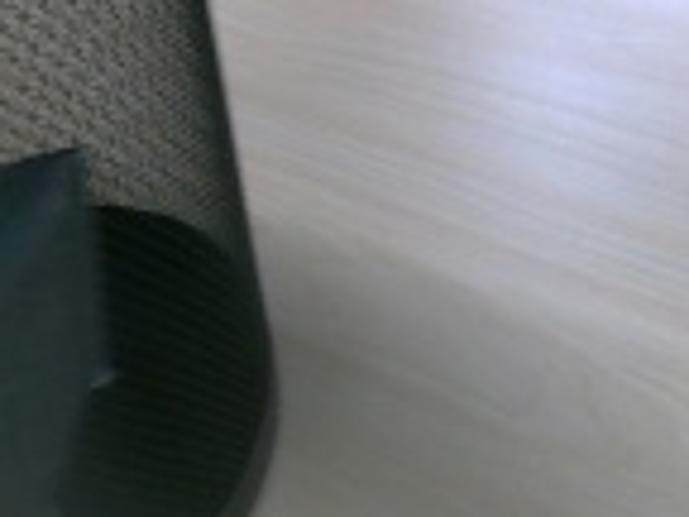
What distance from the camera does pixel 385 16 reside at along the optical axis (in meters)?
0.48

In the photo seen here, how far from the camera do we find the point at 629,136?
382mm

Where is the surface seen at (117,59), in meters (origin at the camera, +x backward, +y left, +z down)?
(-0.195, 0.043, -0.038)

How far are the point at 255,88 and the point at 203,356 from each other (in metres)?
0.23

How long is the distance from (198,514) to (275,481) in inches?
1.41

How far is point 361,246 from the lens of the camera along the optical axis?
0.36 meters

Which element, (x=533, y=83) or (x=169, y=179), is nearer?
(x=169, y=179)

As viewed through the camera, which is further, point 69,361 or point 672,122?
point 672,122

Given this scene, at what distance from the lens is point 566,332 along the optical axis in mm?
316

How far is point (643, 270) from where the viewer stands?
1.084 feet

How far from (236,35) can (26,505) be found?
430 millimetres

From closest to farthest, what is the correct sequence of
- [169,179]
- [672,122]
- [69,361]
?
[69,361]
[169,179]
[672,122]

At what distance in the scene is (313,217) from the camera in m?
0.38

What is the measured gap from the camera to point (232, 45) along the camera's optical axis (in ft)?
1.59

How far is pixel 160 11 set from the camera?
20.3 centimetres

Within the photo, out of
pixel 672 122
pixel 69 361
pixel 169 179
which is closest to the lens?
pixel 69 361

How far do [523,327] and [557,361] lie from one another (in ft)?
0.05

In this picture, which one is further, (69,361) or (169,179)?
(169,179)

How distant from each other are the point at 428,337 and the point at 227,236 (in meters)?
0.10

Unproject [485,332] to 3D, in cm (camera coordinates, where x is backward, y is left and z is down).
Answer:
(-32.2, -4.3, 2.2)

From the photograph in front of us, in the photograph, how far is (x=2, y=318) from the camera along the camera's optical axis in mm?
77

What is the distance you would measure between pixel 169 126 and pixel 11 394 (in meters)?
0.14

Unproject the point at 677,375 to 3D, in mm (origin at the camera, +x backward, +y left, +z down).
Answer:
(-297, -93, 32)
